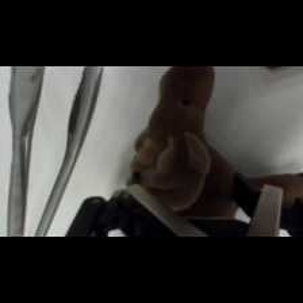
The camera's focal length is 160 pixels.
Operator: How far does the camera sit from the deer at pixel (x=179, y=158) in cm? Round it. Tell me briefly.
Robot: Close to 11 cm.
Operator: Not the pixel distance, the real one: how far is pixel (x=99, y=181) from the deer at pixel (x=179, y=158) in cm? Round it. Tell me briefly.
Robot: approx 10 cm
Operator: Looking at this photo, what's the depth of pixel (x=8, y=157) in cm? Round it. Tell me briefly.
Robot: Estimated at 17 cm.
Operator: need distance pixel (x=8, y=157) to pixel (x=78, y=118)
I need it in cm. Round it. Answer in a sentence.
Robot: My estimate is 8 cm.
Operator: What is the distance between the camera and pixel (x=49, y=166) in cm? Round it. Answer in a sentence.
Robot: I'd estimate 17 cm.
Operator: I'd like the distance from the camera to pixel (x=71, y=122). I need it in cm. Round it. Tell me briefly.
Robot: Roughly 16 cm.
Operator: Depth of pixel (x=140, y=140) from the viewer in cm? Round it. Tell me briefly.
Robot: About 15 cm.
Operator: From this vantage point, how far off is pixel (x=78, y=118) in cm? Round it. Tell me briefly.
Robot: Roughly 16 cm from the viewpoint.
